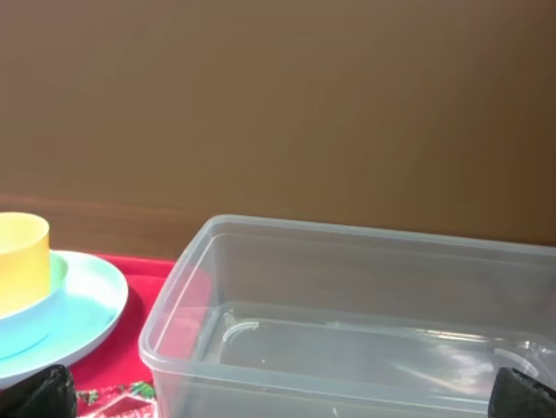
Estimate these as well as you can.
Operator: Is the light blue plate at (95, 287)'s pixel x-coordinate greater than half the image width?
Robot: no
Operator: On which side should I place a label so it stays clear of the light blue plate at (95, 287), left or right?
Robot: right
